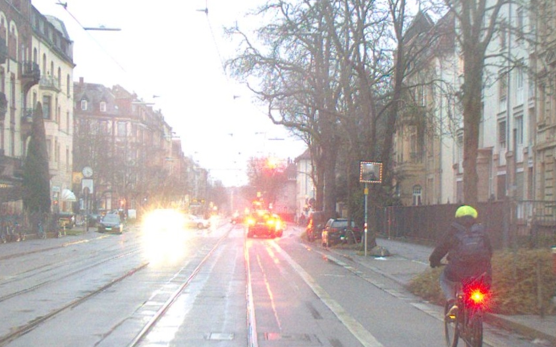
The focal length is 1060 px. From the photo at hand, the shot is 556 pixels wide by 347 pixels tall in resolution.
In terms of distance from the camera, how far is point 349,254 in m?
41.2

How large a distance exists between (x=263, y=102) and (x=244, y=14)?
543 centimetres

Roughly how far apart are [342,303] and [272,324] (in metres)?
4.12

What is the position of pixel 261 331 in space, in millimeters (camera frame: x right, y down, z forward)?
(-222, 2019, 14168)

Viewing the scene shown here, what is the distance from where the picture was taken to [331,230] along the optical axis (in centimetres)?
5343

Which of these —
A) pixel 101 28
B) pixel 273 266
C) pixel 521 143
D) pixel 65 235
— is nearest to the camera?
pixel 273 266

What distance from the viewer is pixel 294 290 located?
2249 cm

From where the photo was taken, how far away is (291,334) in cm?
1380

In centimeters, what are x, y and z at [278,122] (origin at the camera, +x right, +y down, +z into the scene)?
(3, -292, 6379)

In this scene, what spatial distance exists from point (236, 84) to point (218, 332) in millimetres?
47116

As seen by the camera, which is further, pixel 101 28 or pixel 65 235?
pixel 65 235

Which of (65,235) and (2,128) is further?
(2,128)

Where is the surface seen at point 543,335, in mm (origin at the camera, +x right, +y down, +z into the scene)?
(3607, 2094, 14341)

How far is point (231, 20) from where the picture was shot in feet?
192

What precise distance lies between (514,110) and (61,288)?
137ft

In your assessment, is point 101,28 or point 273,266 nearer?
point 273,266

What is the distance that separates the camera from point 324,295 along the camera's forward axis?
2081cm

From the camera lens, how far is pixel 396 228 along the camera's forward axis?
2538 inches

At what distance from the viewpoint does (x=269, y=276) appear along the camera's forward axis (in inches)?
1055

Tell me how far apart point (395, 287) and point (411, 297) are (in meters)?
3.01

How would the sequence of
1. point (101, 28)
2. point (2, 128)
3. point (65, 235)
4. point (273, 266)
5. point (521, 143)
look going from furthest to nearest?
point (2, 128), point (65, 235), point (521, 143), point (101, 28), point (273, 266)

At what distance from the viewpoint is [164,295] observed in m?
19.7

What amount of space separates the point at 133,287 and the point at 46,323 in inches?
296
